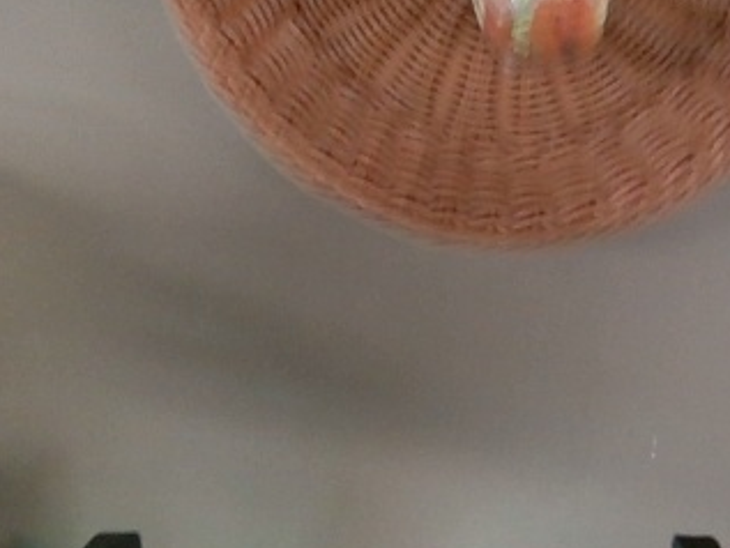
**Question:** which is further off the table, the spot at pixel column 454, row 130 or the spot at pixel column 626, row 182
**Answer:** spot at pixel column 626, row 182

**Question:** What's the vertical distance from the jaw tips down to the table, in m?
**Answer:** 0.307

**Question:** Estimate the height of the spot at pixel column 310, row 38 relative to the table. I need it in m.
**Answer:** 0.018

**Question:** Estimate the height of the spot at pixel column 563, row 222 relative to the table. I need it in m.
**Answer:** 0.051

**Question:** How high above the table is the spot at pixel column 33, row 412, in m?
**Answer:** 0.000

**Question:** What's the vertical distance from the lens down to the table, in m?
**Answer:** 0.427

